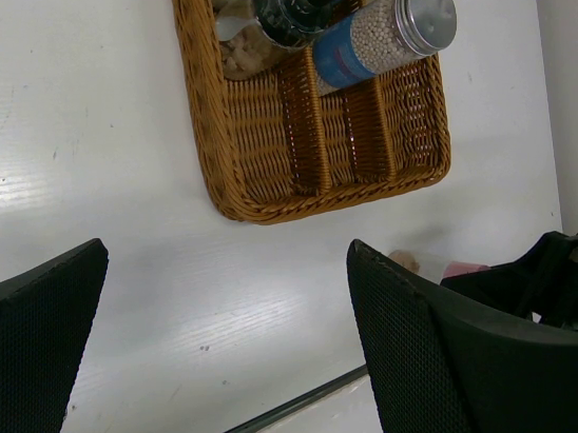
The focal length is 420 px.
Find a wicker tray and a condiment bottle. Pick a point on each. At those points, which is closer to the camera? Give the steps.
Wicker tray: at (286, 153), depth ≈ 42.2 cm
Condiment bottle: at (407, 25), depth ≈ 30.1 cm
Depths: 30.1 < 42.2
Answer: condiment bottle
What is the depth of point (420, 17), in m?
0.301
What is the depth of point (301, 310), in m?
0.431
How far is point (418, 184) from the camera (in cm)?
43.8
